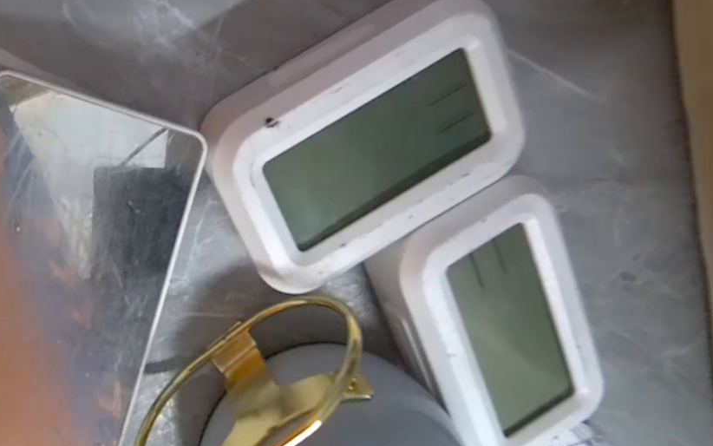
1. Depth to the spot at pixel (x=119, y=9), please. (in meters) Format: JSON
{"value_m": 0.155}
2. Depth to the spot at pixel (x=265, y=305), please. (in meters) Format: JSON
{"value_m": 0.203}
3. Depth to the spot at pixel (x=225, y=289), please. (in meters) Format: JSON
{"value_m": 0.195}
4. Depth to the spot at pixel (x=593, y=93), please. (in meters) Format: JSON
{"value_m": 0.231}
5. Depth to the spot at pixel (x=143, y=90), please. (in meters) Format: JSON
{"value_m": 0.164}
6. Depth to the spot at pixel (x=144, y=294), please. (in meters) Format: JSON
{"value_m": 0.156}
